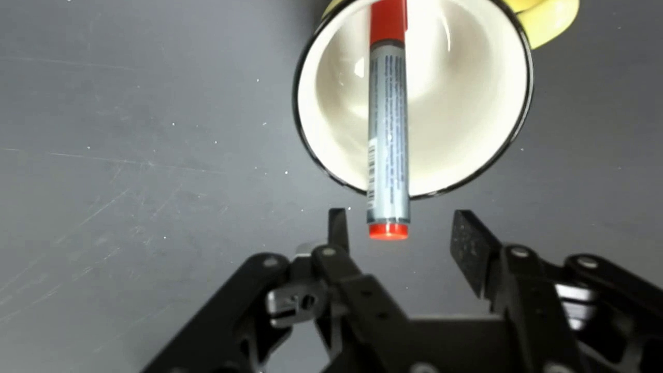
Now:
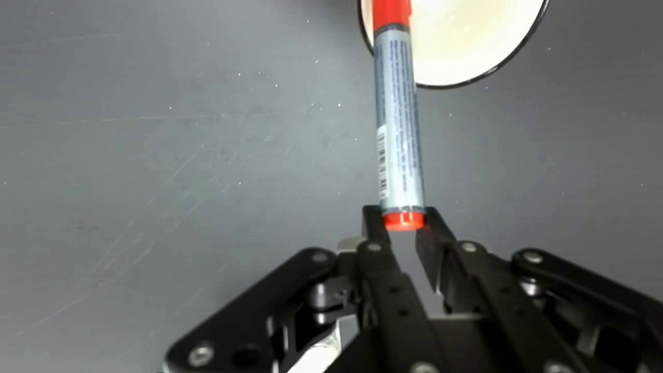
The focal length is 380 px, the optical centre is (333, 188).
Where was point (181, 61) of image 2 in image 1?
[104, 100]
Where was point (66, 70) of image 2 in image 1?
out of view
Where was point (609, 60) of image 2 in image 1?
[584, 171]
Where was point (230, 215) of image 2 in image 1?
[151, 268]
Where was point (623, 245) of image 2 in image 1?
hidden
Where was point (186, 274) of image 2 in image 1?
[95, 322]
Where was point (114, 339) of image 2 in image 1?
out of view
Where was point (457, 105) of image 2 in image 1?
hidden
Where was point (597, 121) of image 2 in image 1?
[564, 228]
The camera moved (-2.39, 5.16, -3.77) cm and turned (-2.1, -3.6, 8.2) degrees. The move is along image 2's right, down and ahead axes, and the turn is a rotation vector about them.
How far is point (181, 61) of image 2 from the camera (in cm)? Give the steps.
Same point in image 1: (104, 100)
Lens distortion: small
Without the rotation = (104, 100) rotated by (2.1, 3.6, -8.2) degrees = (123, 120)
Shift in y = 120 − 61 = 59 px
Pixels from centre = 120 − 188 = -68 px
Depth = (focal length × move down − pixels from centre × move ahead) / shift = (380 × 5.16 − (-68) × (-3.77)) / 59 = (1960.8 − 256.36) / 59 = 1704.44 / 59 = 28.9 cm
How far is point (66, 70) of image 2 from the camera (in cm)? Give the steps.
Same point in image 1: out of view, so can't triangulate
Estimated depth ≈ 29.2 cm
